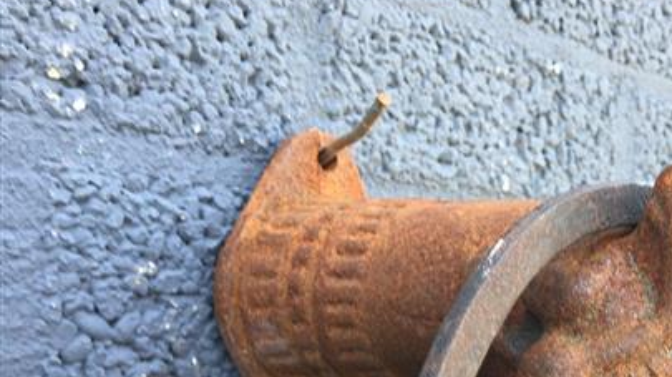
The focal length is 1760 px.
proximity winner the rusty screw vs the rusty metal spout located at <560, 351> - The rusty metal spout.
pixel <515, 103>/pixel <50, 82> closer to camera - Pixel <50, 82>.
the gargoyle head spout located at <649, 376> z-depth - 48 cm.
